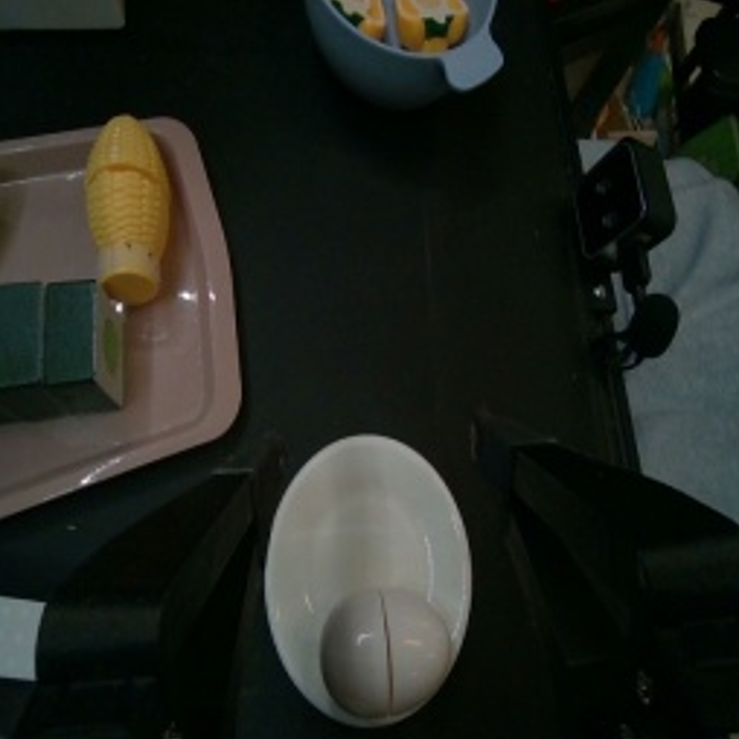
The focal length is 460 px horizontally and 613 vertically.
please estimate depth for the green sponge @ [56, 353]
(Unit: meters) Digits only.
0.186
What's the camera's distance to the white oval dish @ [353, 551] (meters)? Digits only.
0.221
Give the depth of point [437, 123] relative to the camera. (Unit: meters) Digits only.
0.294
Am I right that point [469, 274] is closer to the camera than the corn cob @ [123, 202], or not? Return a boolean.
false
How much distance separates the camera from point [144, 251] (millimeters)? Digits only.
210
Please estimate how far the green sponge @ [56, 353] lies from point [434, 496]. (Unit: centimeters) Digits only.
17.5
